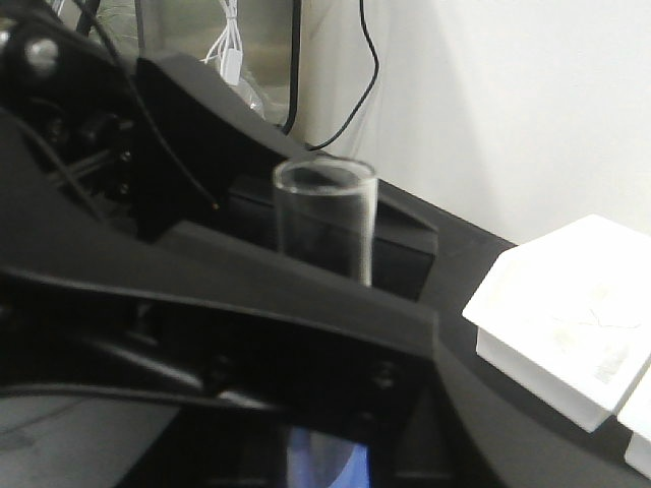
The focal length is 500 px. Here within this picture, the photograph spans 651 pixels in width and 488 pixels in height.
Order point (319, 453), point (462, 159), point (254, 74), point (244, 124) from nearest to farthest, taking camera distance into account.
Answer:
point (319, 453), point (244, 124), point (462, 159), point (254, 74)

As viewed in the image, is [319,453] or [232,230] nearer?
[319,453]

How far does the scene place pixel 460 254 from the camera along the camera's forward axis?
76.6 cm

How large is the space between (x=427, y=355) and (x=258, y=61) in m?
0.908

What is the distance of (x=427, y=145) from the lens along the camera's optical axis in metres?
0.902

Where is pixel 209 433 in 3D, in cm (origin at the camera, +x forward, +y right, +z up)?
(8.5, -1.9, -3.4)

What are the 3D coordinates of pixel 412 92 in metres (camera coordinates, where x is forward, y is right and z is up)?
(0.905, 0.157, 0.248)

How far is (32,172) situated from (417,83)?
2.872 ft

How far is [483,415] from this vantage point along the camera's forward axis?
7.7 centimetres

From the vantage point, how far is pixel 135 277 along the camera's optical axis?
0.067 meters

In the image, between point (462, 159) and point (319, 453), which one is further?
point (462, 159)

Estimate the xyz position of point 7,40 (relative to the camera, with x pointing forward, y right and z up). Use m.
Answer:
(0.122, -0.077, 0.046)

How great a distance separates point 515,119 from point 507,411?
748 millimetres

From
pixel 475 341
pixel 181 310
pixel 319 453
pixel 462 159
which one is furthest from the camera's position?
pixel 462 159

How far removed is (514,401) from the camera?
0.502 meters

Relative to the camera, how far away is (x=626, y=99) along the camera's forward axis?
631 mm

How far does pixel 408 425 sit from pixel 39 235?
6.1 centimetres

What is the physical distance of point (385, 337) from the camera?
7.3 cm

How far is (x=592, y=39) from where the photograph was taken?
647 millimetres

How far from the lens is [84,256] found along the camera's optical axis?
0.066 meters

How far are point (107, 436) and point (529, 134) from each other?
65.9cm

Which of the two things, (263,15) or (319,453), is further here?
(263,15)

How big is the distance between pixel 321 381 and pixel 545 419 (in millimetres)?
485
